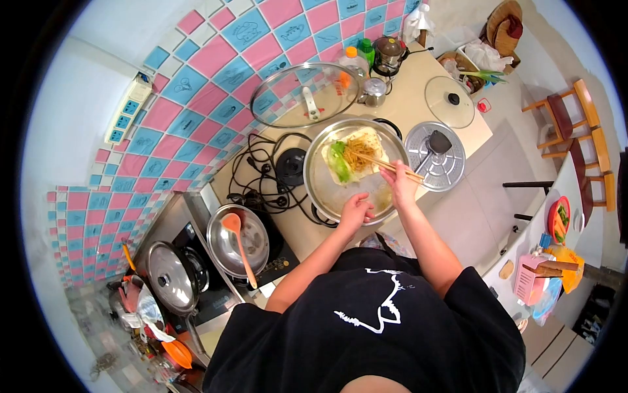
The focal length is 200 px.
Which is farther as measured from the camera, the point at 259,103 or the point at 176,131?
the point at 259,103

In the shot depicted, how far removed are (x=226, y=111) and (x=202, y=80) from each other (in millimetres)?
176

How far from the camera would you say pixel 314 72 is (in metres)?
0.614

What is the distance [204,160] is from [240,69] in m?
0.408

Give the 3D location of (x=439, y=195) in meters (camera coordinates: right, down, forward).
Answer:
(0.831, -0.014, 1.346)

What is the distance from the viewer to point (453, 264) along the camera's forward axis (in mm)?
337

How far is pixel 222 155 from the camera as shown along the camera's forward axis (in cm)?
73.9

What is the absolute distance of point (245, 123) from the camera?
640 millimetres

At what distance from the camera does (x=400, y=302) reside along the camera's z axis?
240 mm

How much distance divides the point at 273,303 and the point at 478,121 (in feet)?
3.515

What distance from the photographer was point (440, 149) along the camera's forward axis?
699mm

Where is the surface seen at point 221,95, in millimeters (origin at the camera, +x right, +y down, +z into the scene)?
(-305, -291, 462)

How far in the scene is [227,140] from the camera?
675mm

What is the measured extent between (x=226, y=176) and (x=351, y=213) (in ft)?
2.108

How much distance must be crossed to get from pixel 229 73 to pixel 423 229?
2.015 ft

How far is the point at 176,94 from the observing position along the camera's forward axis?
337 mm

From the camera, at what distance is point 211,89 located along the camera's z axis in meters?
0.408

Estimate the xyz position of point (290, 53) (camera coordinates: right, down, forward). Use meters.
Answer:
(-0.110, -0.424, 0.473)

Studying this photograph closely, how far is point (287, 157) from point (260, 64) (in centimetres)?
39.8

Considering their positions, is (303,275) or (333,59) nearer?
(303,275)
